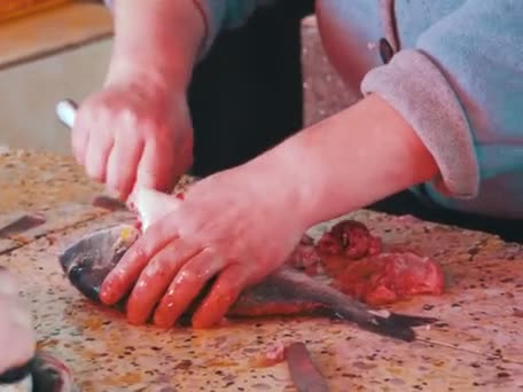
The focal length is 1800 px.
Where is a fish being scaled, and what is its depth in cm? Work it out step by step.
Pixel: (251, 299)
Edge pixels: (65, 248), (434, 320)
Size in pixels = √((434 - 65)² + (320 - 248)²) = 376 px
Real size ≈ 32.0 cm
Depth = focal length × real size / size in pixels = 1800 × 32.0 / 376 = 153.2 cm
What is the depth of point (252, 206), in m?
1.544
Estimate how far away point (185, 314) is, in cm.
152.7
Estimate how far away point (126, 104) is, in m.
1.772
